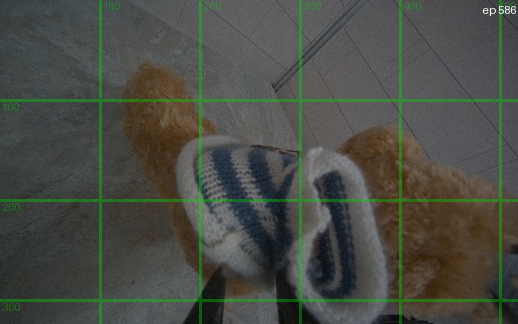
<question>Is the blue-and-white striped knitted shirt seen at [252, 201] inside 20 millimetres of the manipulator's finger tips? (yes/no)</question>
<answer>no</answer>
